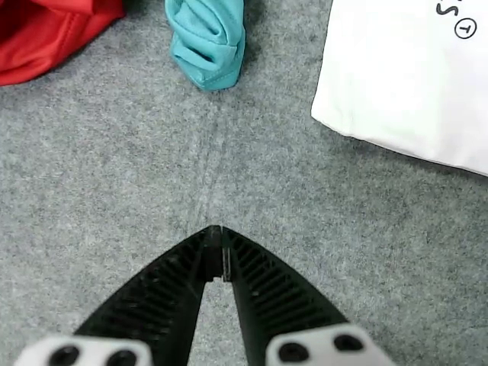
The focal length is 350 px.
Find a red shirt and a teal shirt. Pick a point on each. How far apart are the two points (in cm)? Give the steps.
Red shirt: at (53, 30), depth: about 21.3 cm
Teal shirt: at (207, 39), depth: about 17.8 cm
Offset in the image plane: about 9.8 cm
Depth offset = 21.3 - 17.8 = 3.5 cm
Straight-line distance = sqrt(offset in the image plane^2 + depth offset^2) = sqrt(9.8^2 + 3.5^2) = 10.4 cm
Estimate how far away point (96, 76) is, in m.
0.229
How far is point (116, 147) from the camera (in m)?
0.231
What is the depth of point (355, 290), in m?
0.222
